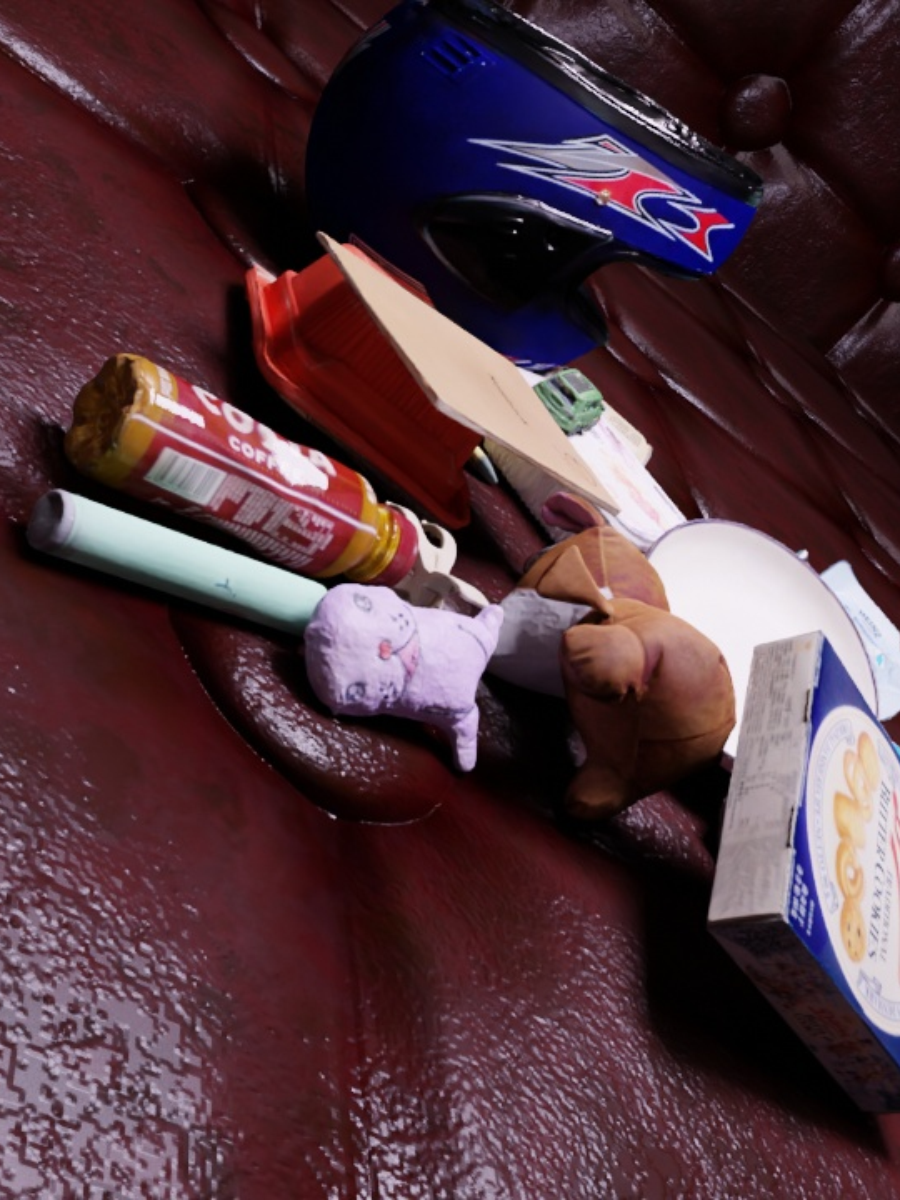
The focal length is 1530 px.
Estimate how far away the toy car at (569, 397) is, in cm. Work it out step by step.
Edge pixels: (551, 372), (590, 429)
True size ≈ 4.9 cm
Size in the image = √((590 − 551)² + (429 − 372)²) = 69 px
Distance = focal length × true size / size in the image = 1530 × 4.9 / 69 = 108.7 cm
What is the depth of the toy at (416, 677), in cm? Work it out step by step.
Edge pixels: (304, 636), (485, 670)
True size ≈ 8.5 cm
Size in the image = √((485 − 304)² + (670 − 636)²) = 184 px
Distance = focal length × true size / size in the image = 1530 × 8.5 / 184 = 70.7 cm
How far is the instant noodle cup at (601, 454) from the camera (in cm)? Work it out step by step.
Edge pixels: (604, 404), (667, 532)
True size ≈ 10.4 cm
Size in the image = √((667 − 604)² + (532 − 404)²) = 143 px
Distance = focal length × true size / size in the image = 1530 × 10.4 / 143 = 111.3 cm
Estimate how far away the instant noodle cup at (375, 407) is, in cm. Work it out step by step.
Edge pixels: (255, 266), (467, 526)
True size ≈ 20.6 cm
Size in the image = √((467 − 255)² + (526 − 266)²) = 335 px
Distance = focal length × true size / size in the image = 1530 × 20.6 / 335 = 94.1 cm
